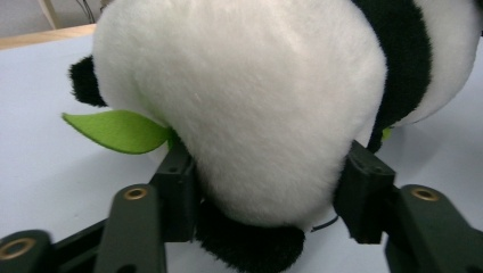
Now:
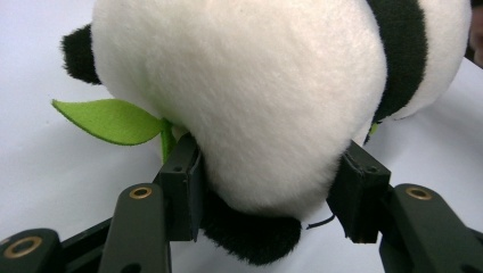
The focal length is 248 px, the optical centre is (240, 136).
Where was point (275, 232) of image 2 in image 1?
moved
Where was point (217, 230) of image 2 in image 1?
on the gripper
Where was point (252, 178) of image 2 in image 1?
moved
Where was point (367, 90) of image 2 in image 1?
moved
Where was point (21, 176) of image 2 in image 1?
out of view
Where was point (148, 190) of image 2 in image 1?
on the gripper
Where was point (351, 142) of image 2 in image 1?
on the gripper
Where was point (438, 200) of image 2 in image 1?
on the gripper
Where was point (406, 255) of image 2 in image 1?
on the gripper
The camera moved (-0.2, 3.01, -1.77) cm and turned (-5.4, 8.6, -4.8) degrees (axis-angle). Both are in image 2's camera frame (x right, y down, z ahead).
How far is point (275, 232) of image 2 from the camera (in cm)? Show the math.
Match in image 1: it moved, so can't triangulate
Depth: about 8.3 cm
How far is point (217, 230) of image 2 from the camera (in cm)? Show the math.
Match in image 1: it moves with the camera, so can't triangulate
Depth: about 8.5 cm
